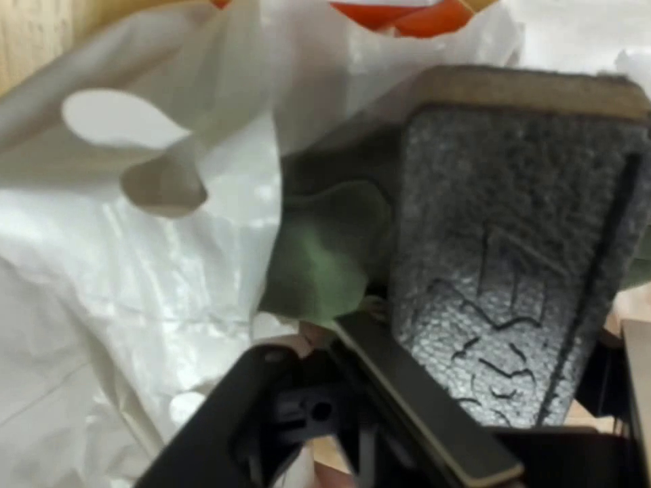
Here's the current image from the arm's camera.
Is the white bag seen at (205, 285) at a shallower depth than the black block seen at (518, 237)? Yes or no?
no
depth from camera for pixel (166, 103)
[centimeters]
It's about 13.9 centimeters away.
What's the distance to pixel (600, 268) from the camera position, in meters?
I'd estimate 0.101 meters.
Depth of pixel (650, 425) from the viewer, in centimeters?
I'd estimate 8.2 centimeters.
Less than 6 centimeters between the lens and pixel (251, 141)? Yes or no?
no
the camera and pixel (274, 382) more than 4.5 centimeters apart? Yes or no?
yes
